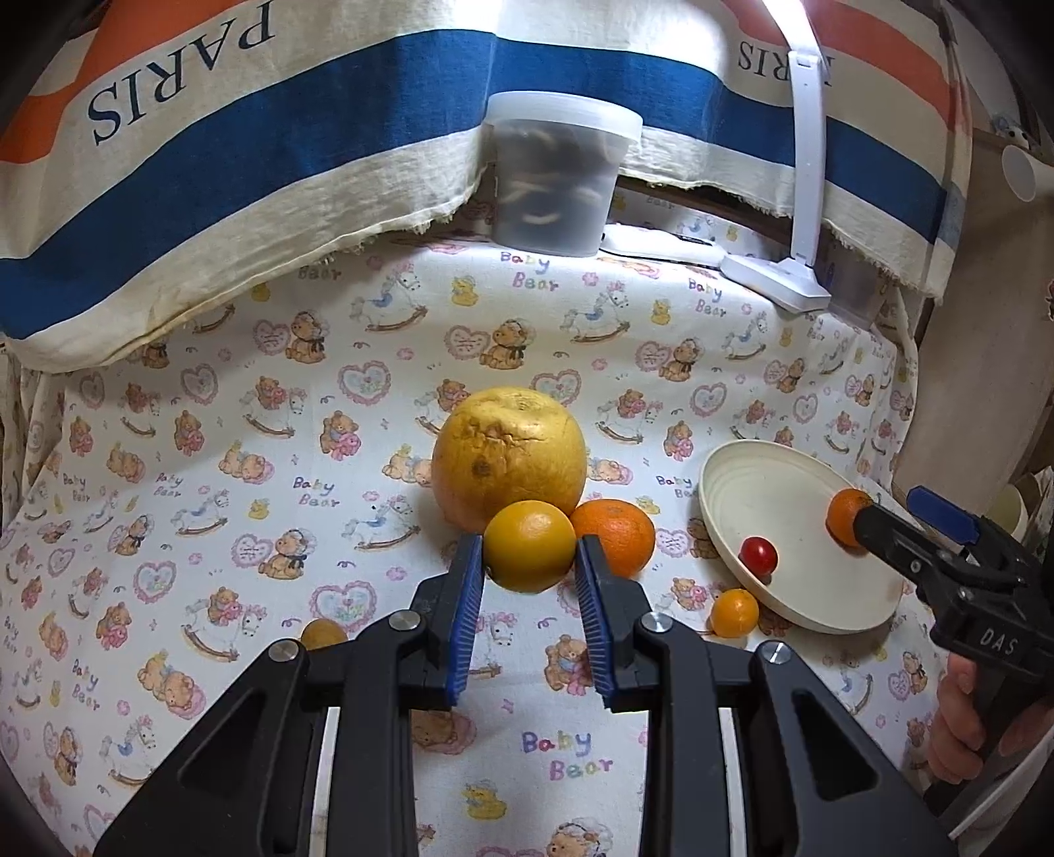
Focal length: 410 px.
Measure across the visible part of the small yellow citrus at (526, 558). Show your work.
Actual size ≈ 2.9 cm
Edges: (522, 593), (535, 501)
Size in the image = √((535 - 522)² + (593 - 501)²) = 93 px
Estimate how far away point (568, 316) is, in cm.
24.9
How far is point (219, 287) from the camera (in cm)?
15.4
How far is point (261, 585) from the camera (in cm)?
17.8
